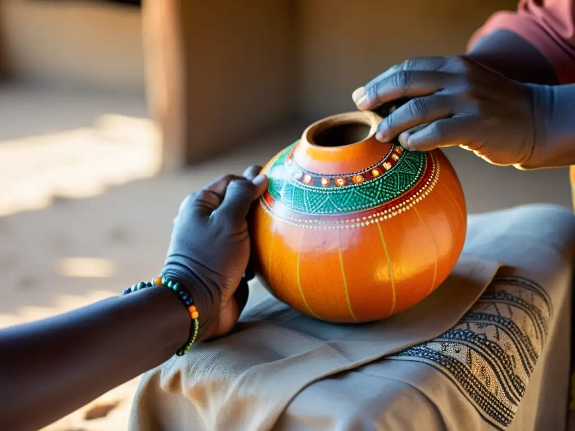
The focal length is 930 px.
Longest side of the beaded bracelet — how long? In cm, please. Return JSON.
Answer:
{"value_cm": 6.4}
how far away is the orange gourd vessel from the camera in this shot
In cm, please. Return JSON.
Answer:
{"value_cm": 82.5}
Teleop here, how wide is the orange gourd vessel so I can set the jaws? In cm, please. Return JSON.
Answer:
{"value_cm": 19.3}
